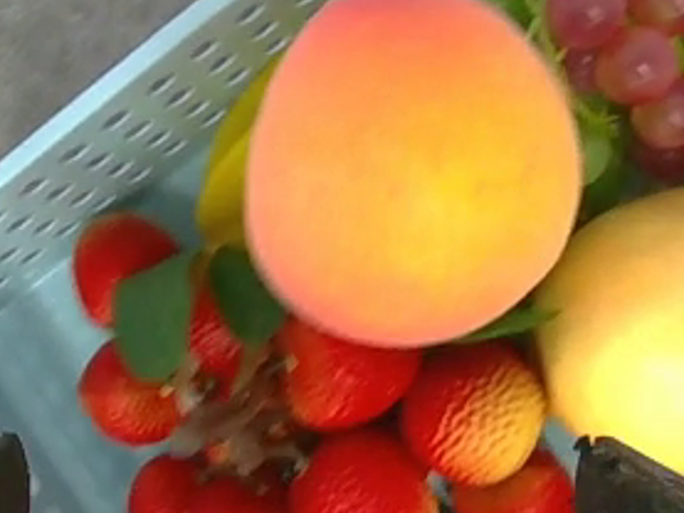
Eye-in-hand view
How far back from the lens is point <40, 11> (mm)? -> It's about 333 mm away.
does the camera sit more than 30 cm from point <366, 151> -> no
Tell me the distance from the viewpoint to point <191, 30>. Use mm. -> Somewhere near 240 mm.
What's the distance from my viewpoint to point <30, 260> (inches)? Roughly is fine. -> It's roughly 12 in from the lens.
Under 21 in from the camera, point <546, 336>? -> yes
